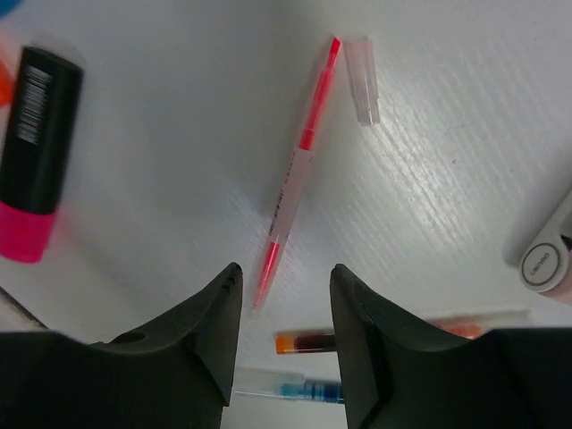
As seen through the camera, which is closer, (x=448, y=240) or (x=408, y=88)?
(x=408, y=88)

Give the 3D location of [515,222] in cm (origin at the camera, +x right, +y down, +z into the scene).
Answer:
(10.7, 0.2, 16.6)

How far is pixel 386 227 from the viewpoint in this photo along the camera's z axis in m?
0.17

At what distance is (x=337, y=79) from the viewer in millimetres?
146

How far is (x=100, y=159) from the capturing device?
0.17 m

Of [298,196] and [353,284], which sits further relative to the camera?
[298,196]

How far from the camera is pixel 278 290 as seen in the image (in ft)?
0.63

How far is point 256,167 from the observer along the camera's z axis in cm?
16.4

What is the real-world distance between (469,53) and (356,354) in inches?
4.89

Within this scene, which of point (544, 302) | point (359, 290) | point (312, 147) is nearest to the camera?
point (359, 290)

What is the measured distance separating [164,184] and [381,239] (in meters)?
0.11

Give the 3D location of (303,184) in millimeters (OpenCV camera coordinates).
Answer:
(6, -15, 166)

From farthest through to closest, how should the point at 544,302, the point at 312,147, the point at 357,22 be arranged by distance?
1. the point at 544,302
2. the point at 312,147
3. the point at 357,22

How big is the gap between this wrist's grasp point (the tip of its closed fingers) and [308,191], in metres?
0.04

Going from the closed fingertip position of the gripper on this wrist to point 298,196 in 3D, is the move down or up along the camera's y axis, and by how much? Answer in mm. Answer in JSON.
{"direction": "up", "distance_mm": 33}

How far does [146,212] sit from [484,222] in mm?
166

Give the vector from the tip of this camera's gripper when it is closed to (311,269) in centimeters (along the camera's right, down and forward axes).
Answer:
(1.3, 0.4, 3.6)

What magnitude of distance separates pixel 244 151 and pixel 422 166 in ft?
0.27

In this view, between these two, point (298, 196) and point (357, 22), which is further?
point (298, 196)

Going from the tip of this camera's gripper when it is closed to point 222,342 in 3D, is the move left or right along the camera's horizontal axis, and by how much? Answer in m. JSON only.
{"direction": "left", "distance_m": 0.018}

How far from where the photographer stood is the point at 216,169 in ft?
0.54

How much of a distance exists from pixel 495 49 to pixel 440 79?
0.074ft

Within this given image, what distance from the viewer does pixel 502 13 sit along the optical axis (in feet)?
0.43

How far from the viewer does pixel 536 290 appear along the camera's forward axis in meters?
0.16

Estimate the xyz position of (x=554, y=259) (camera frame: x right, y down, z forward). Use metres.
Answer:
(0.117, 0.019, 0.154)

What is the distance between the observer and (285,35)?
141 millimetres

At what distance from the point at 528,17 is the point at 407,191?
80mm
